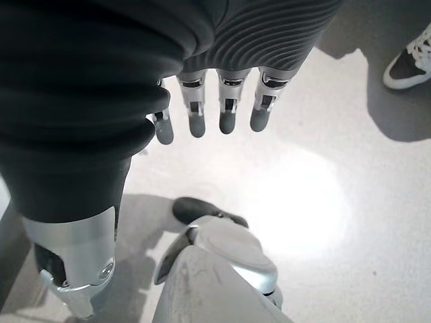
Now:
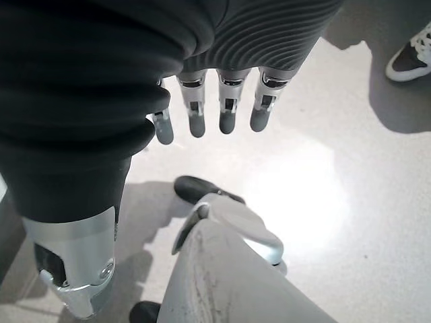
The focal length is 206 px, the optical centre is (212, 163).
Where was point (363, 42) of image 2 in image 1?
[358, 49]
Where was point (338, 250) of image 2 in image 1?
[346, 268]
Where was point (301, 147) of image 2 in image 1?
[301, 160]
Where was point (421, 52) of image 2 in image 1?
[419, 59]
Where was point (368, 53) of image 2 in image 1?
[363, 61]
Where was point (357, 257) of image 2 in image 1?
[365, 274]
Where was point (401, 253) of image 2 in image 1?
[410, 267]
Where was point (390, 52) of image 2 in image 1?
[386, 59]
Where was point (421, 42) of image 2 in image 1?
[418, 48]
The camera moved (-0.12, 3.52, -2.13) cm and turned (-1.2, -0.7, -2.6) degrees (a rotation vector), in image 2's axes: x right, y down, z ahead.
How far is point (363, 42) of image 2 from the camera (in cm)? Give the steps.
Same point in image 1: (358, 49)
Lens distortion: small
Without the rotation = (358, 49) rotated by (1.2, 0.7, 2.6) degrees = (369, 49)
Disparity in y = 49 - 42 = 7 px, too small to triangulate
Estimated depth ~ 54.7 cm
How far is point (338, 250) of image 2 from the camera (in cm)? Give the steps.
Same point in image 1: (346, 268)
Lens distortion: small
Without the rotation = (346, 268) rotated by (1.2, 0.7, 2.6) degrees = (343, 269)
Disparity in y = 269 - 250 = 19 px
Pixels from centre = 269 - 163 = 106 px
Depth = (focal length * move down - pixels from centre * move ahead) / disparity = (206 * 3.52 - 106 * (-2.13)) / 19 = (725.12 - (-225.78)) / 19 = 950.9 / 19 = 50.0 cm
